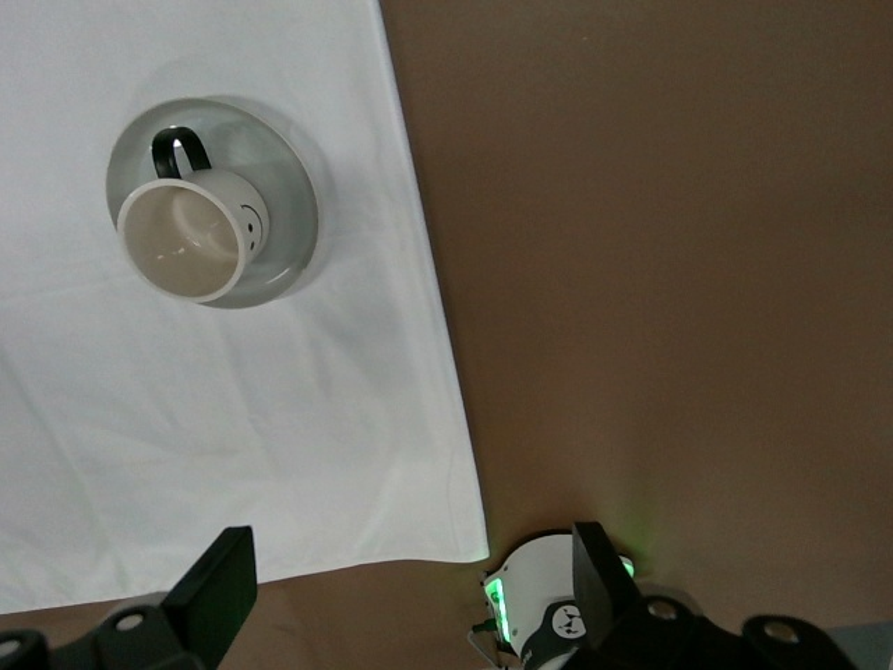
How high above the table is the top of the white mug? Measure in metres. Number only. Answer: 0.089
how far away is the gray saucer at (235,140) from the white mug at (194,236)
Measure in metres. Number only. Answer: 0.100
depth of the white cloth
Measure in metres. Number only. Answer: 0.596
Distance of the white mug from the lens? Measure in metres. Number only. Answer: 0.496
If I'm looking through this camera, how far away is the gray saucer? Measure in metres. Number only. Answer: 0.455
